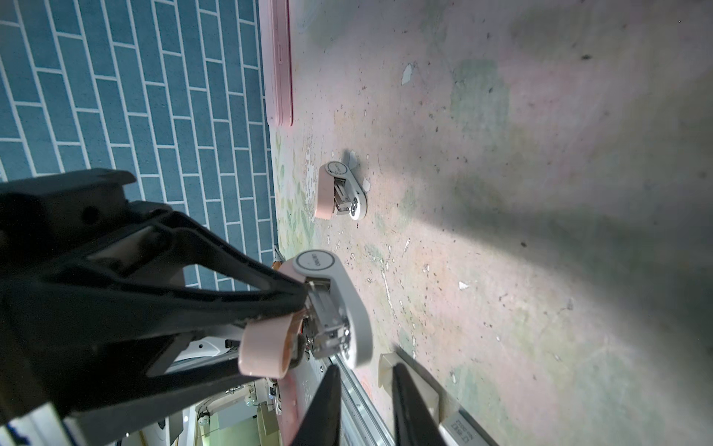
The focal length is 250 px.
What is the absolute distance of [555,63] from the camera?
9.9 centimetres

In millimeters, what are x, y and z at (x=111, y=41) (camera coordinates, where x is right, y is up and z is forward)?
(-519, 371, 519)

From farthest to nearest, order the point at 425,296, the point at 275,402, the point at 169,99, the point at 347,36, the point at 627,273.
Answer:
the point at 275,402
the point at 169,99
the point at 347,36
the point at 425,296
the point at 627,273

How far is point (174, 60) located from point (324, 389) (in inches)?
30.22

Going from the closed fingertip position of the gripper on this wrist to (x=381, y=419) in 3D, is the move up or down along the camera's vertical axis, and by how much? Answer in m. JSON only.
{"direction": "down", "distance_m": 0.137}

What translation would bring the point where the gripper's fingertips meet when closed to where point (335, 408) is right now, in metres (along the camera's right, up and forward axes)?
(-0.007, 0.002, -0.020)

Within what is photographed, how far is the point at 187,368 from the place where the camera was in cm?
10.1

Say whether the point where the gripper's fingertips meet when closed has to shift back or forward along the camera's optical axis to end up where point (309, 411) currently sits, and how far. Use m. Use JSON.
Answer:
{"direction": "back", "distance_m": 0.024}

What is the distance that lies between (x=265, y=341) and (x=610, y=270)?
0.129m

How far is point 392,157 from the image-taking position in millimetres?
199

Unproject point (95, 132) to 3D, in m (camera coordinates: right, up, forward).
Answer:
(-0.573, 0.201, 0.538)

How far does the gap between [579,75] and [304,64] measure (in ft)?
1.158

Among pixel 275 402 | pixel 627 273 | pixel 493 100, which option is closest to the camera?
pixel 627 273

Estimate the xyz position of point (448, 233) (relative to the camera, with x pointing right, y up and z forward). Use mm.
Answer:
(54, 0, 157)

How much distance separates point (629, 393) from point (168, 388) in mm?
169

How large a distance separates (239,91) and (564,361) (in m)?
0.777

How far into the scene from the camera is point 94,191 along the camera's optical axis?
0.301 feet

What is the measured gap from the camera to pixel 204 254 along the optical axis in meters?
0.110

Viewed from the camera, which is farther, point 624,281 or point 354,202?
point 354,202

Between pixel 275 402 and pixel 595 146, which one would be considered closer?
pixel 595 146

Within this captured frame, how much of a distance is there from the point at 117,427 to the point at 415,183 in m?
0.180

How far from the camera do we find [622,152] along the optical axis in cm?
8.6

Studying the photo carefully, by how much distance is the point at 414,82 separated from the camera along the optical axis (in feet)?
0.551

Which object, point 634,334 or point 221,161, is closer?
point 634,334

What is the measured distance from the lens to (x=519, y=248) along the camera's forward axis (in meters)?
0.120

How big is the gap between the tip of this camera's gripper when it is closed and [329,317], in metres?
0.026

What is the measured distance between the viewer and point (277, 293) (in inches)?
3.95
